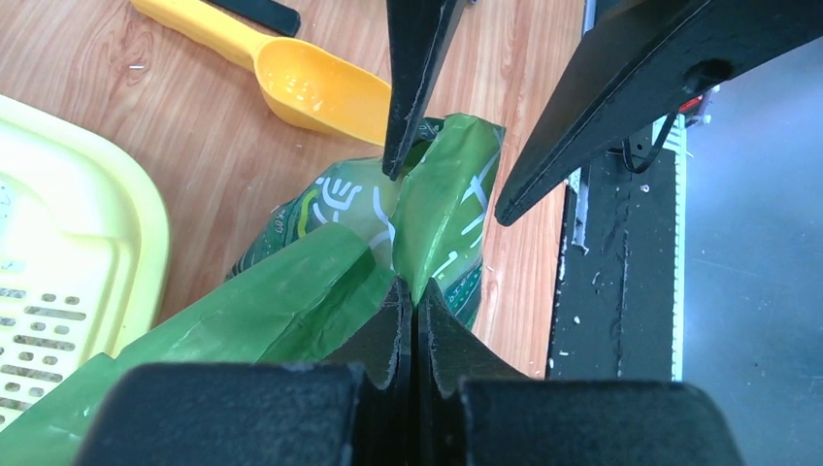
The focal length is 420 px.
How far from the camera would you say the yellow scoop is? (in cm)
31.5
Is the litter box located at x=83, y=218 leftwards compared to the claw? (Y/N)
Y
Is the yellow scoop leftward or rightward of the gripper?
left
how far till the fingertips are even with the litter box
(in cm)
4.2
